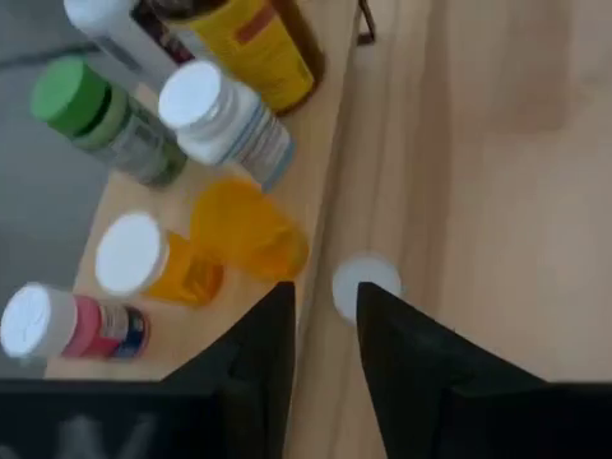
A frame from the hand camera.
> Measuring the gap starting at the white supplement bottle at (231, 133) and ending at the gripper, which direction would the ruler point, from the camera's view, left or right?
Right
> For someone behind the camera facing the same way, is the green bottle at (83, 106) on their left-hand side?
Yes
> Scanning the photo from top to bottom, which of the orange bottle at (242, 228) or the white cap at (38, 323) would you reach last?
The white cap
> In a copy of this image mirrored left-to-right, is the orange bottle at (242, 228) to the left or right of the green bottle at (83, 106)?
Left
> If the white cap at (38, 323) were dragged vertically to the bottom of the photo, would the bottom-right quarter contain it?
No
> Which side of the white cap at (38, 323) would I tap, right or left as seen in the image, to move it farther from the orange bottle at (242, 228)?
Right
